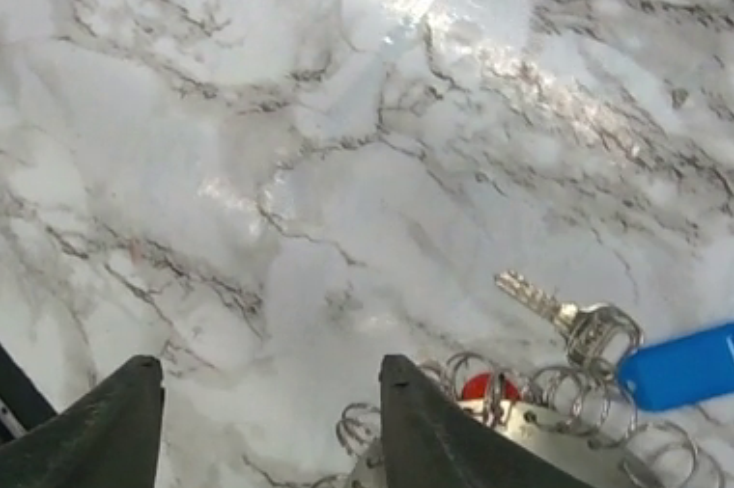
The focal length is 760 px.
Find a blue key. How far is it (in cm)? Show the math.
Pixel: (729, 357)
Edge pixels: (689, 335), (707, 398)
Span in pixels = √((707 − 689)² + (398 − 335)²) = 66 px
True span ≈ 2.1 cm
Distance = focal length × true span / span in pixels = 760 × 2.1 / 66 = 24.2 cm
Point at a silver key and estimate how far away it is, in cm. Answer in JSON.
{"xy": [592, 328], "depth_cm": 26.4}
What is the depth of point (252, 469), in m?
0.324
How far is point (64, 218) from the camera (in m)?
0.370
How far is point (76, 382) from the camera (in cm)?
36.7
